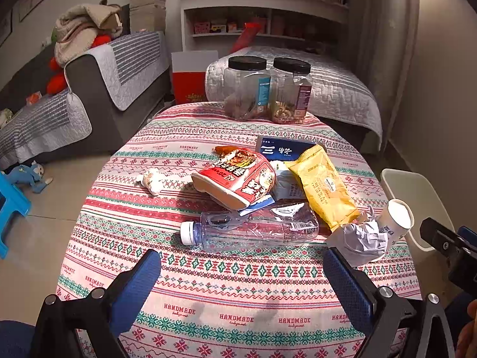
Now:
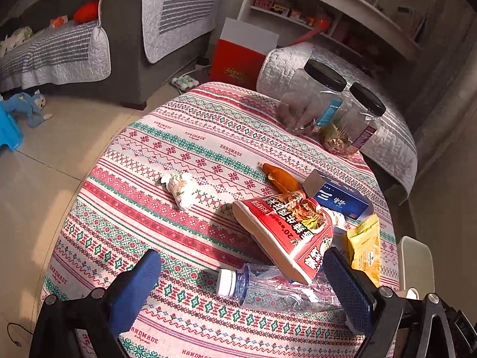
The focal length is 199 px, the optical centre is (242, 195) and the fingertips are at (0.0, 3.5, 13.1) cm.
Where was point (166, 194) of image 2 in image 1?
[143, 189]
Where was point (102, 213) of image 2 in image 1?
[98, 215]
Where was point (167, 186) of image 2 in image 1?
[142, 183]
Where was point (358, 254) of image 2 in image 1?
[309, 181]
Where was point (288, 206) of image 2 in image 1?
[224, 159]
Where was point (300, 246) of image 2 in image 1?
[233, 179]
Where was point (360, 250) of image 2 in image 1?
[310, 177]
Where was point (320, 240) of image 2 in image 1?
[256, 173]
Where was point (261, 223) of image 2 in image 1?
[204, 176]
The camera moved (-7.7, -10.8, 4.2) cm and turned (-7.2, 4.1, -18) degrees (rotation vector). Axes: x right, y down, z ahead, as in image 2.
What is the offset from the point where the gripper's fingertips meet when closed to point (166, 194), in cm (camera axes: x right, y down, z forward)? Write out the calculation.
In image 1: (143, 189)
Lens distortion: too large to triangulate
Estimated depth ≈ 26.8 cm
Right of the camera ≈ -10.8 cm
Down from the camera ≈ -0.1 cm
Offset = (right, down, depth) − fingertips = (-10.8, -0.1, 26.8) − (0.0, 3.5, 13.1) = (-10.8, -3.6, 13.7) cm
Would closing now pinch that exact spot? no
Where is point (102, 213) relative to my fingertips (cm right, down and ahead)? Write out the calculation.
In image 1: (98, 215)
Lens distortion: too large to triangulate
Estimated depth ≈ 22.3 cm
Right of the camera ≈ -19.2 cm
Down from the camera ≈ 2.4 cm
Offset = (right, down, depth) − fingertips = (-19.2, 2.4, 22.3) − (0.0, 3.5, 13.1) = (-19.2, -1.1, 9.2) cm
Would closing now pinch that exact spot? no
